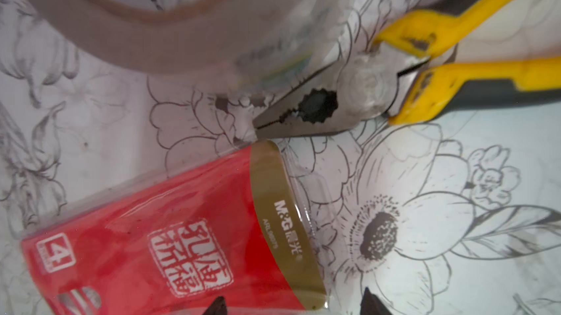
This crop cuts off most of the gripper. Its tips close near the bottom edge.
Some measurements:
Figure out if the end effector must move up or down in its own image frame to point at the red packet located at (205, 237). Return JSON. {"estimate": "up"}
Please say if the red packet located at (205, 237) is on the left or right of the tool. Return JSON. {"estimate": "left"}
